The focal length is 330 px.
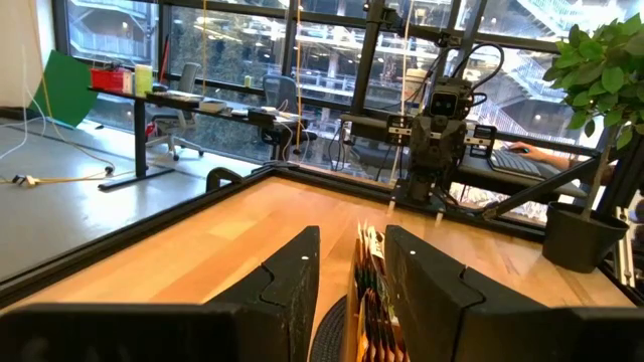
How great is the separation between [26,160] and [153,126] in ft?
3.699

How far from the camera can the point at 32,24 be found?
3.815 meters

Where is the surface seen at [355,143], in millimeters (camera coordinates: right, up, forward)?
(114, 151, 1204)

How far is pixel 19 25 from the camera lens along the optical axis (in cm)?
373.1

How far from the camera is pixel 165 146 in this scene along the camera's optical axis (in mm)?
3825

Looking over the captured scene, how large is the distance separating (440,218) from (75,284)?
2.105 feet

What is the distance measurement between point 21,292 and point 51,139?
4.229m

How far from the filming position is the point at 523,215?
75.9 cm

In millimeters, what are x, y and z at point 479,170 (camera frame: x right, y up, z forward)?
(484, 43, 1016)

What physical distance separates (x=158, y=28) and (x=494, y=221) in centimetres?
432.2

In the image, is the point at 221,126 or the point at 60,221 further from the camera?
the point at 221,126

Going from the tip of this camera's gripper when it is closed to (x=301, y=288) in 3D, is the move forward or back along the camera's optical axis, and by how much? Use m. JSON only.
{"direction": "back", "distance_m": 0.045}

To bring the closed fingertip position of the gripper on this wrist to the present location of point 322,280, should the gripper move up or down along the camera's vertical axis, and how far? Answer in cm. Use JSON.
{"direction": "down", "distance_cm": 11.0}

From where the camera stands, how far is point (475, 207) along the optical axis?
769mm

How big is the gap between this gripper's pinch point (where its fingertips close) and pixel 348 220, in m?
0.534

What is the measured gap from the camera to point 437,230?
66.6cm

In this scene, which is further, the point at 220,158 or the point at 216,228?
the point at 220,158

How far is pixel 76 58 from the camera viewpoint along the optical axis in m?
3.916

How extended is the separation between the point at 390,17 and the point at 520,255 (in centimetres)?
86.4

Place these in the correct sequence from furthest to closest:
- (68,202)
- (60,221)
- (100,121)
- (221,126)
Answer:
(100,121) > (221,126) > (68,202) > (60,221)

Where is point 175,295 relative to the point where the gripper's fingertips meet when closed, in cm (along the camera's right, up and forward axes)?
(-17.6, -10.4, 25.0)

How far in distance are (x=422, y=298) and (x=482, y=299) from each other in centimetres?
2.1

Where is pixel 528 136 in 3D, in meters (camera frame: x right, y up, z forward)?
(1.712, 0.404, 2.714)

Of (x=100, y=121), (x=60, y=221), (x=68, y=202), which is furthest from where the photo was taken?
(x=100, y=121)

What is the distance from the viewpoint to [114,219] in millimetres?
2176

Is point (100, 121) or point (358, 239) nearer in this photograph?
point (358, 239)

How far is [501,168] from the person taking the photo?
1.020 m
